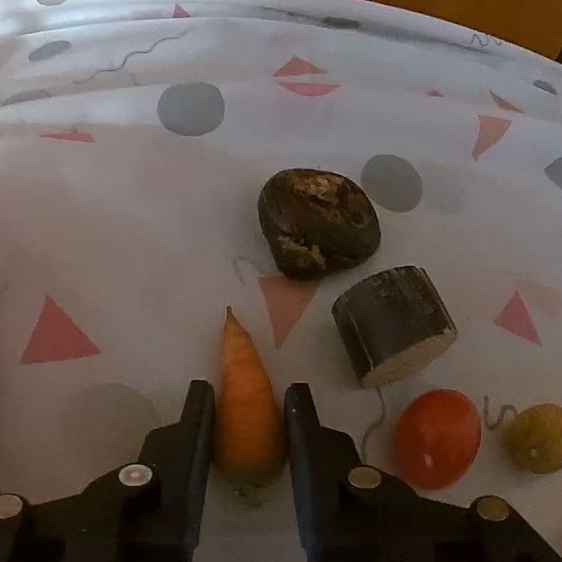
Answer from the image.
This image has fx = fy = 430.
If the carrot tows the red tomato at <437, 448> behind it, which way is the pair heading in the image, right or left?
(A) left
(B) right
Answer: A
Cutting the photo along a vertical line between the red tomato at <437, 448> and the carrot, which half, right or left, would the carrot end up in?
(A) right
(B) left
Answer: B
